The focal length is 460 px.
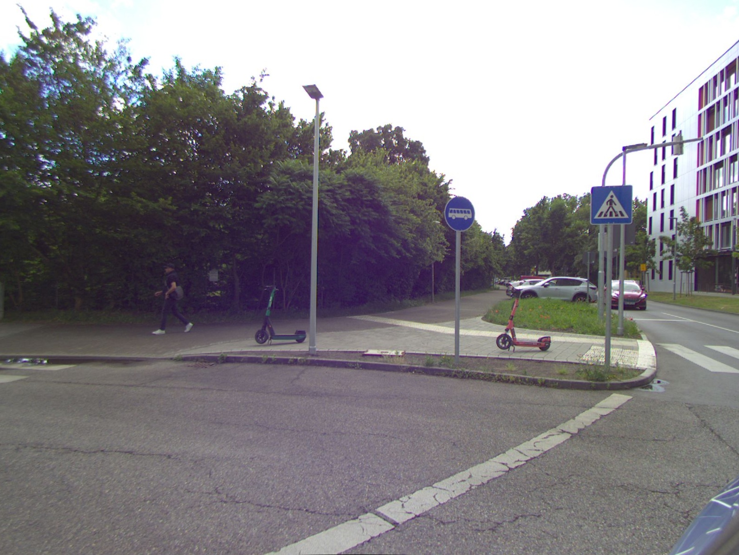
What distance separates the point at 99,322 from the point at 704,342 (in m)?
16.1

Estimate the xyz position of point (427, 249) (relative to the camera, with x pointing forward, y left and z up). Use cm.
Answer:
(1773, -225, 102)

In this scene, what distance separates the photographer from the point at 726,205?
42.9 metres

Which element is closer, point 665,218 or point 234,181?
point 234,181

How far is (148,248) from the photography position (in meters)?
13.3

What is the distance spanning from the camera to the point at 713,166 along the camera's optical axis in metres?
45.3

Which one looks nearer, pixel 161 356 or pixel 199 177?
pixel 161 356

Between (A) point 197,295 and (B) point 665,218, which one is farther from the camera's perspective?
(B) point 665,218

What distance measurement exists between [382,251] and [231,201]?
18.0 ft

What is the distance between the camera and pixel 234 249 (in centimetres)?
1664

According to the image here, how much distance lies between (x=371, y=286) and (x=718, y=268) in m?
41.5

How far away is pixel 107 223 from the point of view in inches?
585

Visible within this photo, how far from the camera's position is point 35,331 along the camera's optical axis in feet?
37.1

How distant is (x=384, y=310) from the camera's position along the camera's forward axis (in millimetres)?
17210

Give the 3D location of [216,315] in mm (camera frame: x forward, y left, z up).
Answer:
(14710, 4953, -1186)

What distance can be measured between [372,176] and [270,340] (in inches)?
314

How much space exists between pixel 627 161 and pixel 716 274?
135 feet

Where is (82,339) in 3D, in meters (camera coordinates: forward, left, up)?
(10.40, 6.61, -1.37)

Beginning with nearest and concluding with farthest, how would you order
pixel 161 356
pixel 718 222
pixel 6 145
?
pixel 161 356 → pixel 6 145 → pixel 718 222

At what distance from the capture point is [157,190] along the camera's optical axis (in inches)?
551

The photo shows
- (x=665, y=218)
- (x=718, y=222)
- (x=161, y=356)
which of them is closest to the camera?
(x=161, y=356)

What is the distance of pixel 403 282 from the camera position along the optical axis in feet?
75.0

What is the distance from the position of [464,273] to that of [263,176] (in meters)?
32.5
